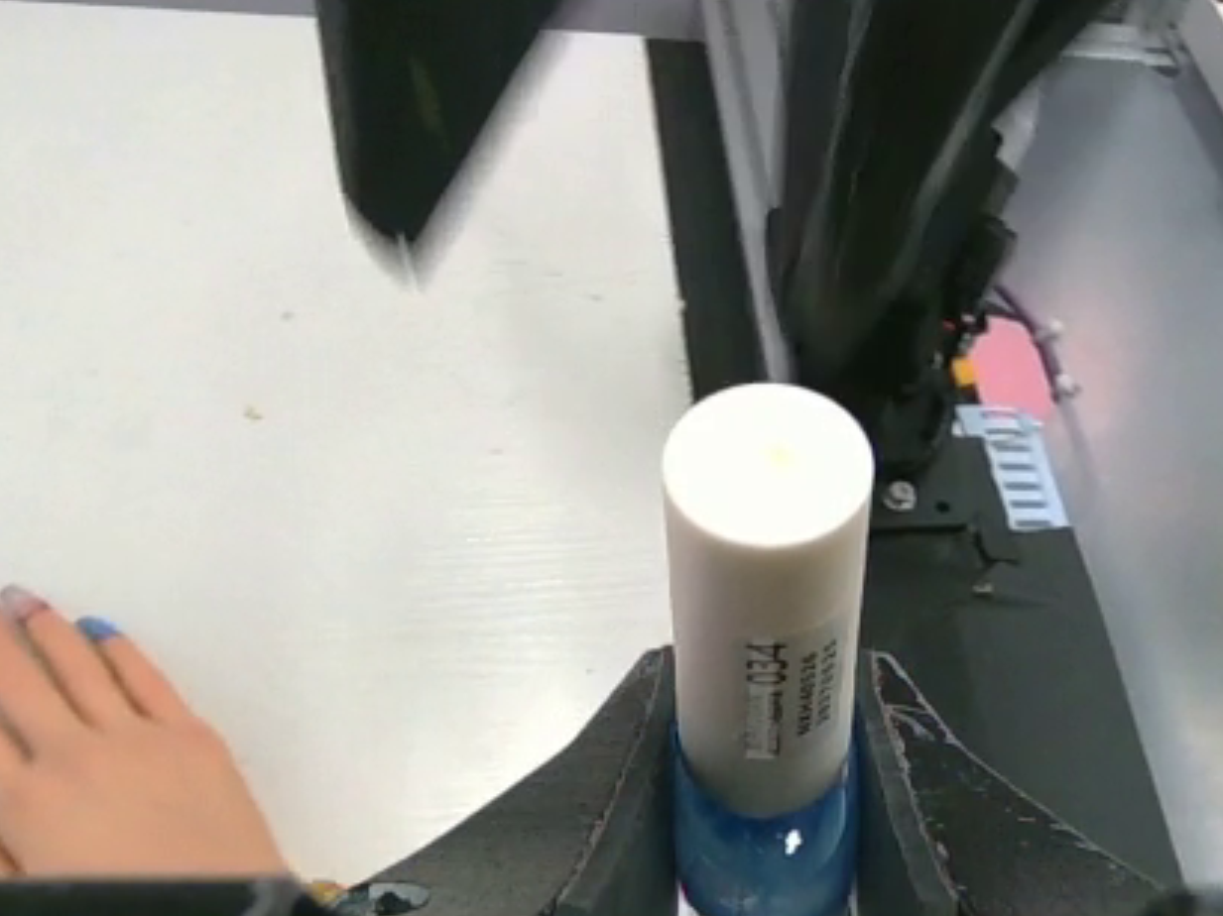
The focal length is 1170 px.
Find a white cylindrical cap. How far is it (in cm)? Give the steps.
Pixel: (766, 465)
Edges: (671, 600), (858, 600)
Span in pixels = 858 - 671 = 187 px
Real span ≈ 1.4 cm
Distance = focal length · real span / span in pixels = 1170 · 1.4 / 187 = 8.8 cm
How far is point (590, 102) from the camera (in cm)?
64.0
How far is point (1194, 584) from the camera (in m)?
0.533
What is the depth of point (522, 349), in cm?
54.2
